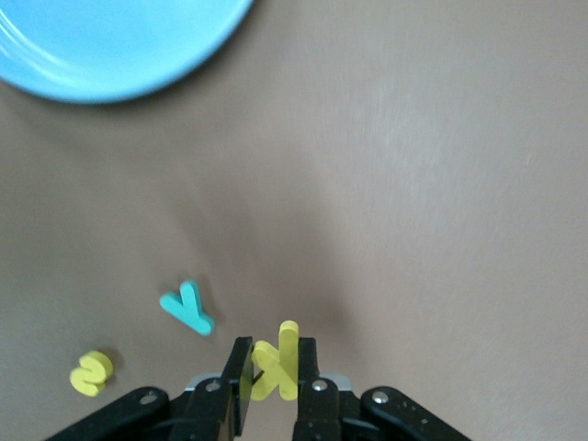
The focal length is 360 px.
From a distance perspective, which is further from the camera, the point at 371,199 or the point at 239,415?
the point at 371,199

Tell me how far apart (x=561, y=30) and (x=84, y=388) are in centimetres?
33.8

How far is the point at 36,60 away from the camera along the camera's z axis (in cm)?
19.5

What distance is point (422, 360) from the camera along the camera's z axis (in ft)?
0.685

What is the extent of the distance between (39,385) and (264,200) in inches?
7.57

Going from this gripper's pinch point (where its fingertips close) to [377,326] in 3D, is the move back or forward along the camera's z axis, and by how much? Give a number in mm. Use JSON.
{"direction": "forward", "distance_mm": 44}

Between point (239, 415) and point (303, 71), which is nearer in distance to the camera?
point (239, 415)

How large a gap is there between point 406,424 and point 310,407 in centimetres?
2.7

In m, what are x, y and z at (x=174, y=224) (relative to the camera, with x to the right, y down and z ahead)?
(-0.073, 0.000, 0.212)

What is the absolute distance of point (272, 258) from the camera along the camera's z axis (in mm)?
209

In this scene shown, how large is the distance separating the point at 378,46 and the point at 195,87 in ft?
0.342

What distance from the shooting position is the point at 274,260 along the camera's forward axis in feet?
0.687

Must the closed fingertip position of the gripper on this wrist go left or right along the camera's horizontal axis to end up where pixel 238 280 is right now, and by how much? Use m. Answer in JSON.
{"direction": "left", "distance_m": 0.025}

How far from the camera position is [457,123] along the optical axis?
0.193 meters

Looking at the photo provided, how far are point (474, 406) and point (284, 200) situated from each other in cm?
16.6

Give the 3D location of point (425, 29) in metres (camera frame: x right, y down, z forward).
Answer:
(0.069, -0.104, 0.189)

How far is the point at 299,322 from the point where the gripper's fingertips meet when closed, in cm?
5.0

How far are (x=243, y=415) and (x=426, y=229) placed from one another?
0.440 ft

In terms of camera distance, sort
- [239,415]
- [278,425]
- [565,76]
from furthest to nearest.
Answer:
[278,425], [565,76], [239,415]

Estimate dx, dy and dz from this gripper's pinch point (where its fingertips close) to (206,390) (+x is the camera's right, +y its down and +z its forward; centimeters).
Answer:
(-1.9, -0.8, -4.9)

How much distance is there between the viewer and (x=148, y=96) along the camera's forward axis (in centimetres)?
20.4

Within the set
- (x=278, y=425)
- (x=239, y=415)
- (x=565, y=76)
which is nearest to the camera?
(x=239, y=415)

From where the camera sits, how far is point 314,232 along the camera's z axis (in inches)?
8.09

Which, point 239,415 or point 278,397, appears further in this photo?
point 278,397

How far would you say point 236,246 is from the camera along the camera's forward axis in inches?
8.28

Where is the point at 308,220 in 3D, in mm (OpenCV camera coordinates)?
(7, -3, 205)

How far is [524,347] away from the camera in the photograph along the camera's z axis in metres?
0.203
